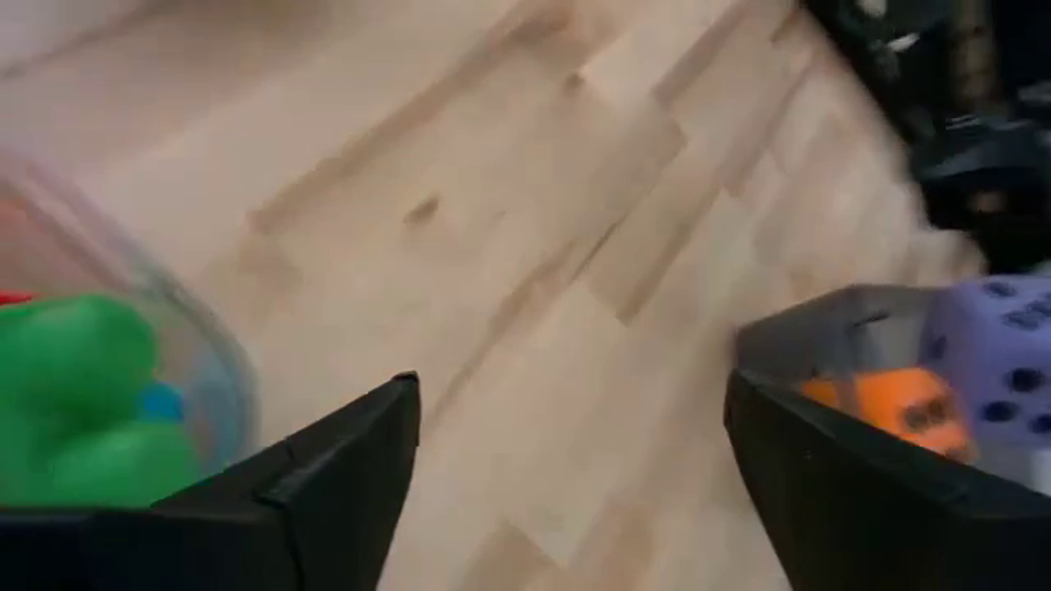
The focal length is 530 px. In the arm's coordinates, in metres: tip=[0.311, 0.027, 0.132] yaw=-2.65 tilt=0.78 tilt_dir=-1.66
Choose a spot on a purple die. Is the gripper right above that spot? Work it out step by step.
Purple die: at (987, 330)
Where the gripper would land: (396, 426)
Gap right in the image: about 0.317 m
Gap up in the image: about 0.055 m
Image right, in the arm's axes = (cos(yaw), sin(yaw)) = (cos(-2.65), sin(-2.65)) = (-0.882, -0.472)
Image up, in the arm's axes = (-sin(yaw), cos(yaw)) = (0.472, -0.882)
Move = gap right * image right + gap up * image up = 0.317 * (-0.882, -0.472) + 0.055 * (0.472, -0.882) = (-0.254, -0.198) m
Target = tip + move = (0.311, 0.027) + (-0.254, -0.198) = (0.057, -0.171) m
Distance to move = sqrt((-0.254)^2 + (-0.198)^2) = 0.322 m
Lined up (within 0.02 m)? 0.322 >= 0.02, so no
